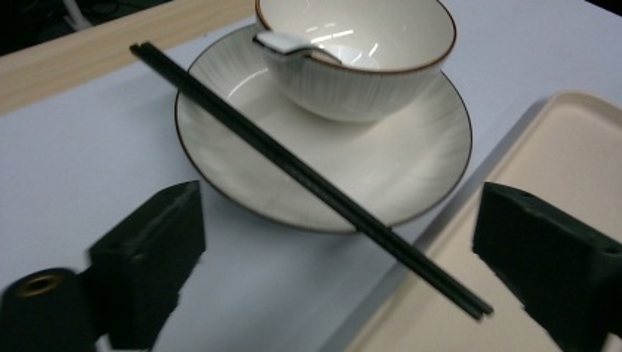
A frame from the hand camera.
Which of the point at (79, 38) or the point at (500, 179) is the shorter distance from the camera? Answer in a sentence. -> That would be the point at (500, 179).
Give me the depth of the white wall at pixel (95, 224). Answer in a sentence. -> There isn't a white wall in this view.
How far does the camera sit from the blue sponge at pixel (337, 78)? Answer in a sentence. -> No blue sponge in view, so I can't say.
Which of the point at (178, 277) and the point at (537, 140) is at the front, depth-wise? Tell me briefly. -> The point at (178, 277), it seems.
